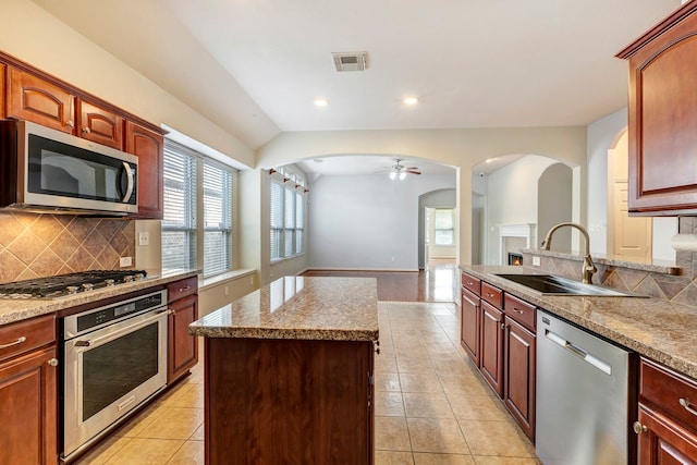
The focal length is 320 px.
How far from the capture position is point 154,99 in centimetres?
287

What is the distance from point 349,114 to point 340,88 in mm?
836

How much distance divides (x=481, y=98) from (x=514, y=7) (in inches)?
65.9

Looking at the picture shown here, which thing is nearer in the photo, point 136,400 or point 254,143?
point 136,400

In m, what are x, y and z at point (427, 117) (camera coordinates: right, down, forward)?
(1.14, -1.67, 4.60)

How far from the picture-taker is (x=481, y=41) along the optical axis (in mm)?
2787

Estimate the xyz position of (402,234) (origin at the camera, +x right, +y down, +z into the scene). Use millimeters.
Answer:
(1619, 65, 9531)

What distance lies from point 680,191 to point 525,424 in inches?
56.8

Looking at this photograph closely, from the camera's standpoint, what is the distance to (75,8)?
200 cm

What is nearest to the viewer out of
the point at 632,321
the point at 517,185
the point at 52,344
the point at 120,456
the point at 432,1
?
the point at 632,321

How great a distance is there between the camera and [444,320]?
14.5ft

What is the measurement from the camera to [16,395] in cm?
137

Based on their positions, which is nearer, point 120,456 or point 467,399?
point 120,456

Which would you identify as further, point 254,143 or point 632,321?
point 254,143

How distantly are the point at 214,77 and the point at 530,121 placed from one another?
4.39 m

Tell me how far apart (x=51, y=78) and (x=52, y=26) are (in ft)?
1.88

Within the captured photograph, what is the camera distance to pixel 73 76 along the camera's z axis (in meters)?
2.14

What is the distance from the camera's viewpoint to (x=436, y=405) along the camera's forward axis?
235 centimetres

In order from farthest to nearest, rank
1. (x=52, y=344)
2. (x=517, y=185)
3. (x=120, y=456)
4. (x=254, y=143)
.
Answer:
(x=517, y=185) → (x=254, y=143) → (x=120, y=456) → (x=52, y=344)

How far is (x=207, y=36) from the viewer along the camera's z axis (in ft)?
8.73

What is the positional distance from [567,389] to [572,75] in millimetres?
3399

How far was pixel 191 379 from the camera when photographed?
2.71 metres

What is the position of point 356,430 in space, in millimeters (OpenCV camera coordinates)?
(32, 771, 1234)
